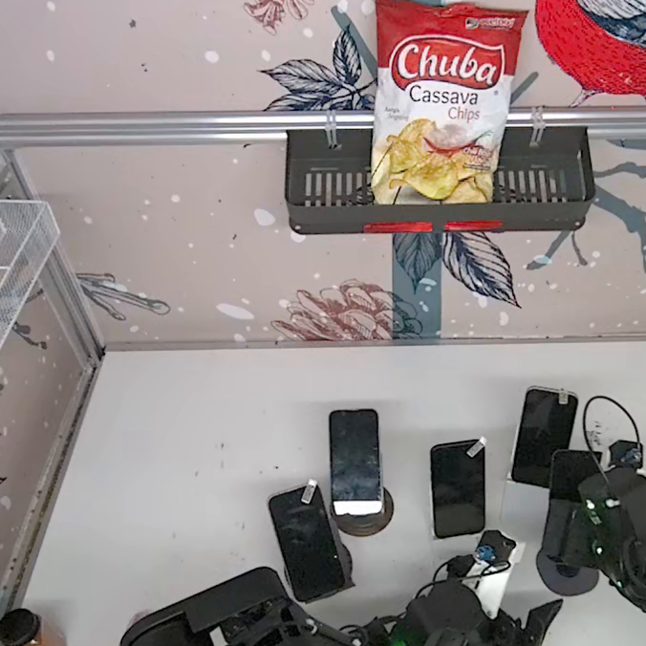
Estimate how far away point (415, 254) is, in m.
1.153
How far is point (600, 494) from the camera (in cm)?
66.3
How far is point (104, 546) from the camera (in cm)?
99.4
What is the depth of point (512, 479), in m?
0.992
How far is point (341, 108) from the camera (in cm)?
96.7
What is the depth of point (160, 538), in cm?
100.6
